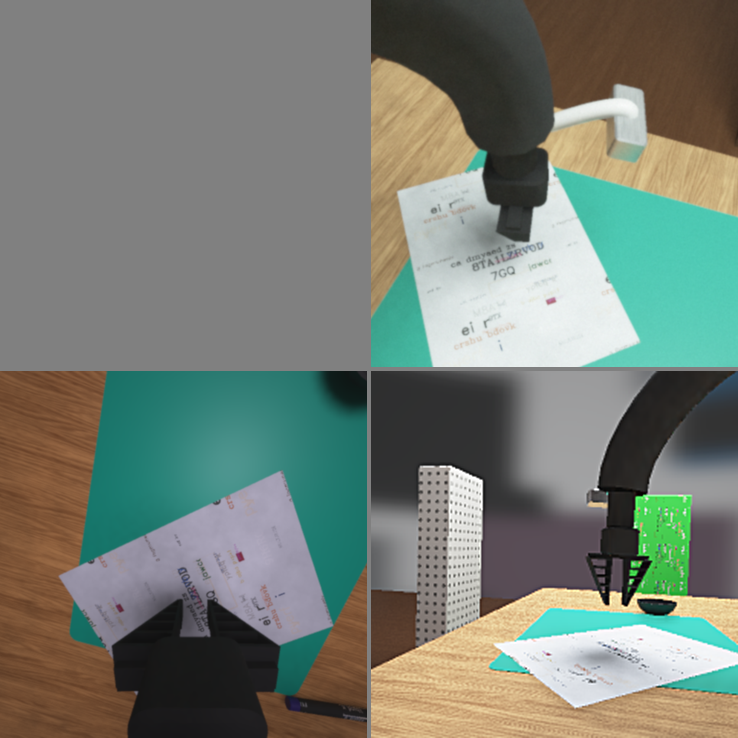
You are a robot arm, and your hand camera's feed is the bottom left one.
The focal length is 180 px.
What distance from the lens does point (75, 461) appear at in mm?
208

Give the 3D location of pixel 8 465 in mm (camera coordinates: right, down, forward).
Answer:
(-196, -101, 215)

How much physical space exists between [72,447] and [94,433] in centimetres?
2.8

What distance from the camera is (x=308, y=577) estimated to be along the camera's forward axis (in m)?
0.215

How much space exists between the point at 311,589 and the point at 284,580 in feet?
0.123

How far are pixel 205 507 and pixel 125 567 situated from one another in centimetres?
12.3

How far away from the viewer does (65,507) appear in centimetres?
22.1

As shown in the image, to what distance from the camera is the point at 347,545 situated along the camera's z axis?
0.664 ft

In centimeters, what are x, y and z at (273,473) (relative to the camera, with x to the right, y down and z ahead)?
(9.9, -8.9, 19.2)

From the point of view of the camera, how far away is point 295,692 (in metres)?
0.256

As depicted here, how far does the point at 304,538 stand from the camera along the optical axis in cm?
20.4

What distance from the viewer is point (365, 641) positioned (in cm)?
23.0

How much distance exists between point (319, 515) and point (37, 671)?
44.0 cm

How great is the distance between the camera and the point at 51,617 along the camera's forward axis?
0.259 metres

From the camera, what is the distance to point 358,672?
0.241 m

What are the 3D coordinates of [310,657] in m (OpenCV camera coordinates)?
(0.177, 0.142, 0.240)
